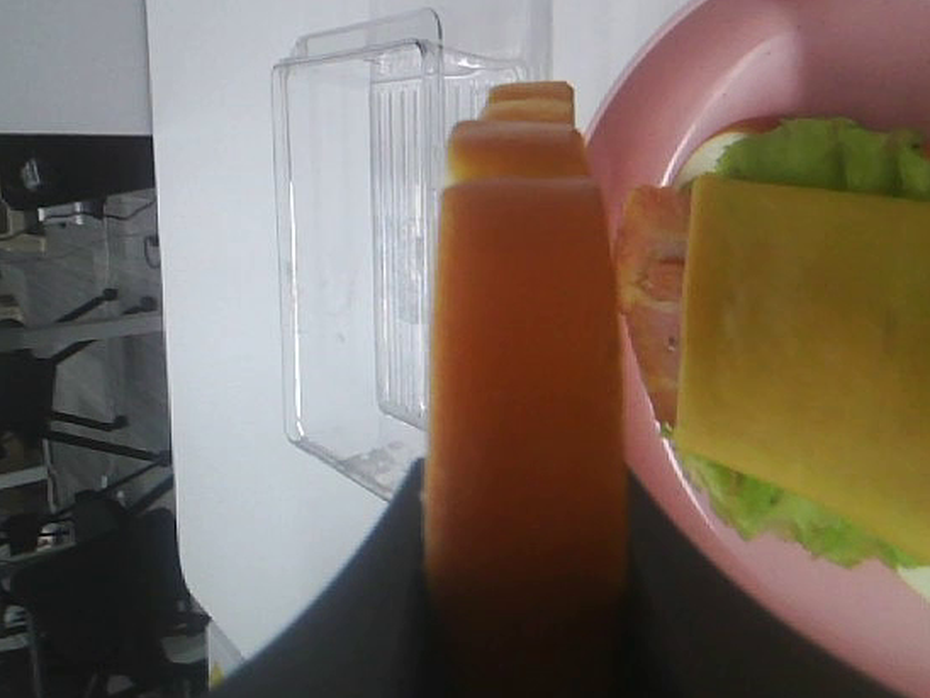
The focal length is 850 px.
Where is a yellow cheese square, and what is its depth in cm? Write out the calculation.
Position in the image: (847, 332)
Endpoints: (826, 504), (864, 196)
Size in the image = sqrt((864 - 826)^2 + (504 - 196)^2) = 310 px
True size: about 7.3 cm
Distance from the camera = focal length * true size / size in the image = 850 * 7.3 / 310 = 20.0 cm
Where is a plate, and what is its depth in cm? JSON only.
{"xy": [900, 22], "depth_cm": 21.4}
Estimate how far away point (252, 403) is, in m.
0.587
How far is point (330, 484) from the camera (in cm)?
50.9
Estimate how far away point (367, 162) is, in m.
0.434
